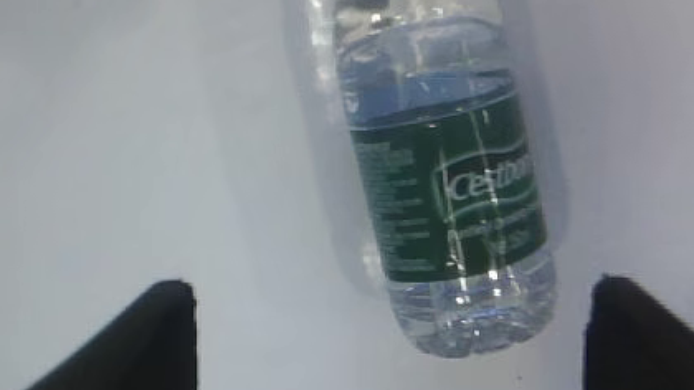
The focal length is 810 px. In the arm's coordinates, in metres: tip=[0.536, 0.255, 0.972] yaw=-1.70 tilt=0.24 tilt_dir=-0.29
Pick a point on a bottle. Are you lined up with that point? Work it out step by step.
Bottle: pixel (433, 113)
Spot straight below the gripper: (369, 162)
Offset right in the image: about 0.020 m
Offset up in the image: about 0.018 m
Image right, in the arm's axes = (cos(yaw), sin(yaw)) = (cos(-1.70), sin(-1.70)) = (-0.129, -0.992)
Image up, in the arm's axes = (-sin(yaw), cos(yaw)) = (0.992, -0.129)
Move = offset right * image right + offset up * image up = 0.020 * (-0.129, -0.992) + 0.018 * (0.992, -0.129) = (0.015, -0.022) m
Goal = tip + move = (0.536, 0.255) + (0.015, -0.022) = (0.551, 0.233) m
Distance to move = sqrt(0.015^2 + (-0.022)^2) = 0.027 m
Lined up (within 0.02 m)? 0.027 >= 0.02, so no
